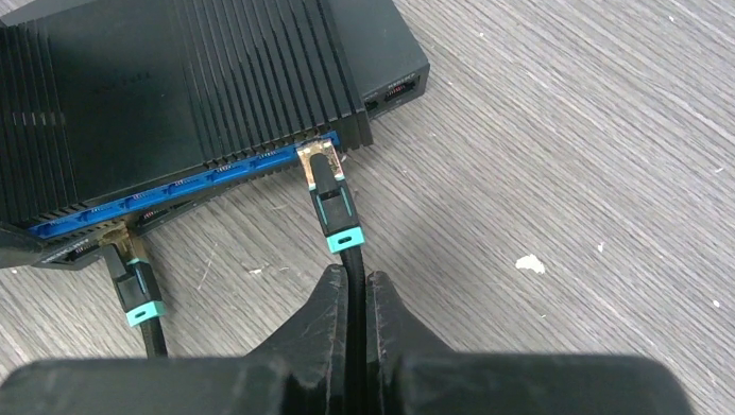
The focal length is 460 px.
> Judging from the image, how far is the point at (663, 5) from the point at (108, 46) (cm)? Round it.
21 cm.
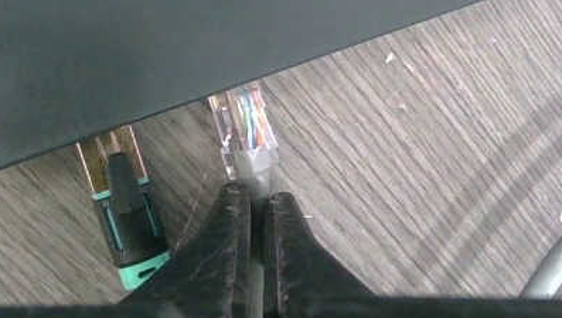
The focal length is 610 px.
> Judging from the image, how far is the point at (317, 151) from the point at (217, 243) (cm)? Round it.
6 cm.
